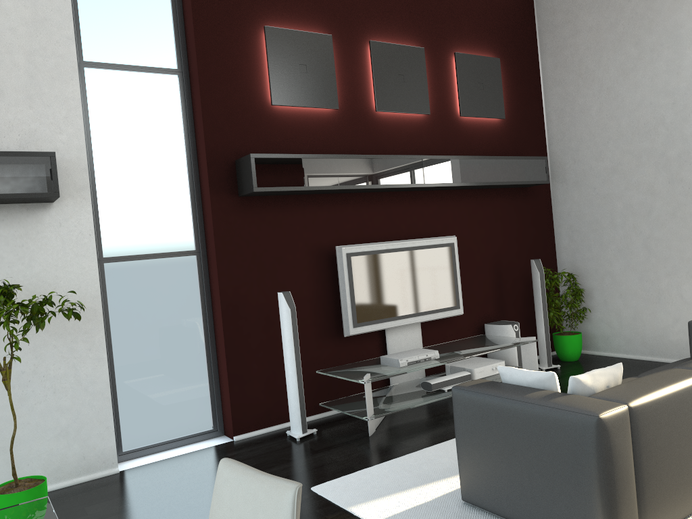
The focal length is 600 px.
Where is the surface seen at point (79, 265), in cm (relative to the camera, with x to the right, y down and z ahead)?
(-191, 5, 429)

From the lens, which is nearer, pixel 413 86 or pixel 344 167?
pixel 344 167

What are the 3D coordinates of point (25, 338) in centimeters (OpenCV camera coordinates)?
(-191, 47, 357)

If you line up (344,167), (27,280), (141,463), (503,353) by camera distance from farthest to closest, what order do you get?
1. (503,353)
2. (344,167)
3. (141,463)
4. (27,280)

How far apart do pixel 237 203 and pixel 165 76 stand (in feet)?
3.88

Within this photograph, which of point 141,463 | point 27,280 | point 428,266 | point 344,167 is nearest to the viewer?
point 27,280

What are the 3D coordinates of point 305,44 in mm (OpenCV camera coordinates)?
(-363, -1904, 5318)

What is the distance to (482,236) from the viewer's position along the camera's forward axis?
6.51 metres

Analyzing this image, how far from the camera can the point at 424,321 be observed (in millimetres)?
5821

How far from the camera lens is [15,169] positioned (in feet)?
12.5

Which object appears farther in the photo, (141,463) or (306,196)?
(306,196)

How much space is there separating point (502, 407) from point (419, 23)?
447cm

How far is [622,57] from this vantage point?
627 centimetres

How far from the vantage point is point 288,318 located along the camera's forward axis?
15.6 feet

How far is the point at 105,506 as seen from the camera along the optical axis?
375cm

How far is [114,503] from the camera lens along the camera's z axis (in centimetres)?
378

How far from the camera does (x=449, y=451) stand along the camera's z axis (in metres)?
4.13

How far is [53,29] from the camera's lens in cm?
425

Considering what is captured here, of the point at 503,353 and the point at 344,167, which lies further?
the point at 503,353

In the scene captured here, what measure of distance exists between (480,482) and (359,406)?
6.53 ft

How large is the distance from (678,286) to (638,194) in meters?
1.03

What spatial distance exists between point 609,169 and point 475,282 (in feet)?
6.26

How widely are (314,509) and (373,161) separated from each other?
3.06 m
